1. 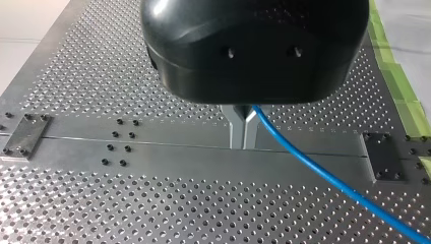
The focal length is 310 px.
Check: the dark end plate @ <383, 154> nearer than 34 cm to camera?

No.

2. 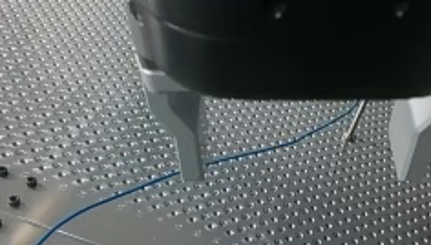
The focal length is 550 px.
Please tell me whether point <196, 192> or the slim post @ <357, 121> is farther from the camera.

slim post @ <357, 121>

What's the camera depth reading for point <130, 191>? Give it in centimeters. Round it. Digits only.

56

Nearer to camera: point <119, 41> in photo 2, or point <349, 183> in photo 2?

point <349, 183> in photo 2

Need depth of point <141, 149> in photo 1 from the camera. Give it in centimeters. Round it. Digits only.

54

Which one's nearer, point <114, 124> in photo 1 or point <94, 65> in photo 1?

point <114, 124> in photo 1

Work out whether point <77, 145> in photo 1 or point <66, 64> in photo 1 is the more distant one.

point <66, 64> in photo 1

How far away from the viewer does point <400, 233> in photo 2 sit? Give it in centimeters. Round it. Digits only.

61

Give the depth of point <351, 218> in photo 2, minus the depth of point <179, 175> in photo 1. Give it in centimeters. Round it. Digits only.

11

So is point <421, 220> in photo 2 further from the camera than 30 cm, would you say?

Yes.

